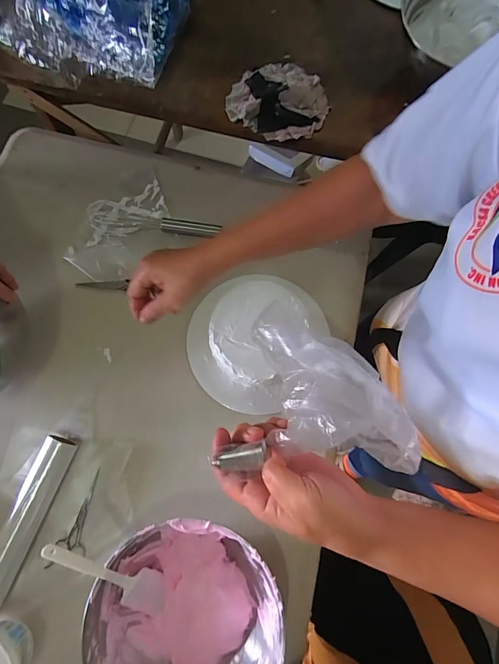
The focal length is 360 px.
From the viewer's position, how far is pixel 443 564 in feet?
0.980

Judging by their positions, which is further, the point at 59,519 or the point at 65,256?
the point at 65,256

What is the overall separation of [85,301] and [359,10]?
740mm

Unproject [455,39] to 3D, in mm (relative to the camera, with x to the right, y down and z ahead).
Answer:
(321, -462, 574)

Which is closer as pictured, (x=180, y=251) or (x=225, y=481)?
(x=225, y=481)

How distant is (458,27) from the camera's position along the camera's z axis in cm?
57.1

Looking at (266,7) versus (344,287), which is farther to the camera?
(266,7)

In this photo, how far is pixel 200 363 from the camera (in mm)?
614

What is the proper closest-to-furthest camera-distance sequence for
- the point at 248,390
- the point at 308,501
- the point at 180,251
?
the point at 308,501 < the point at 180,251 < the point at 248,390

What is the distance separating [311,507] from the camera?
0.275 metres

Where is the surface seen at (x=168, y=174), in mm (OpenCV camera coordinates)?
(-163, -315, 703)

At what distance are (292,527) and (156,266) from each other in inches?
11.54

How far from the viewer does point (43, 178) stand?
69.5 centimetres

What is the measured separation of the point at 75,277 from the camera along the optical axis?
643mm

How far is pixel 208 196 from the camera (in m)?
0.725

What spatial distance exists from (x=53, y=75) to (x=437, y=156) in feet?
2.119

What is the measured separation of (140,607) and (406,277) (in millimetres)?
1334

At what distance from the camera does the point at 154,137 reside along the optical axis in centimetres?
164.4

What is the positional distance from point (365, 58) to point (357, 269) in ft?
1.218

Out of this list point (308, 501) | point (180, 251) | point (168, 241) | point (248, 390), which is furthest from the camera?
point (168, 241)

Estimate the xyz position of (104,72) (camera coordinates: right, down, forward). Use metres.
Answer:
(-0.244, -0.434, 0.578)

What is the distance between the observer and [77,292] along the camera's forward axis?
25.23 inches

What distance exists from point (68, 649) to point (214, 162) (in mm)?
1705
